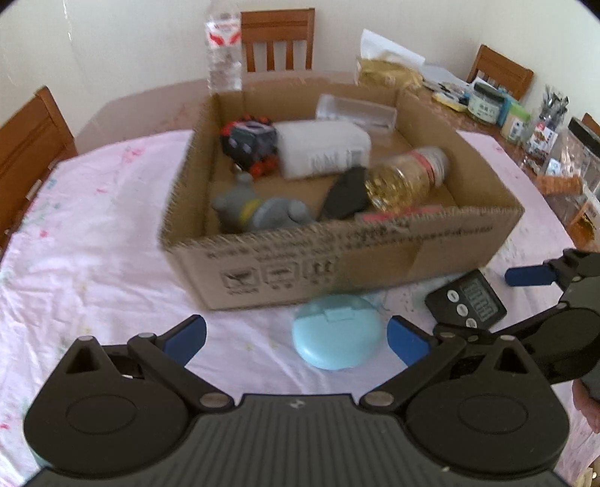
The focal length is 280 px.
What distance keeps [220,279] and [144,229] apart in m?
0.13

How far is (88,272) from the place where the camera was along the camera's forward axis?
20.4 centimetres

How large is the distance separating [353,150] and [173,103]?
0.40 metres

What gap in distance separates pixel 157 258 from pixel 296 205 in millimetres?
129

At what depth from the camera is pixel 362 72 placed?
439 millimetres

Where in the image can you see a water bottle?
(223, 49)

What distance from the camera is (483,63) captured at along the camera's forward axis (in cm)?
93.9

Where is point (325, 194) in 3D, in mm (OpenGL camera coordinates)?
(25, 51, -244)

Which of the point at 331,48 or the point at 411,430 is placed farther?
the point at 331,48

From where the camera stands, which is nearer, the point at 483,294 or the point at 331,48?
the point at 483,294

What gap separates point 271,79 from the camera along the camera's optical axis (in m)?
0.51

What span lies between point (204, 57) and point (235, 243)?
4.095 ft

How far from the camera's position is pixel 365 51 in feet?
1.43

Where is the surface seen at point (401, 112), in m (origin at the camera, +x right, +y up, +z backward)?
(0.141, 0.189, -0.326)

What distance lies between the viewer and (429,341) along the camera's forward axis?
0.315 feet

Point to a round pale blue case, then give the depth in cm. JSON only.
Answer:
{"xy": [338, 332], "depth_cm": 16.5}

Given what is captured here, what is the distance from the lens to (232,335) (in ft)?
0.60

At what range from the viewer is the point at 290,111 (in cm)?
31.9

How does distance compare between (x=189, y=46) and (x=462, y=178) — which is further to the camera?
(x=189, y=46)
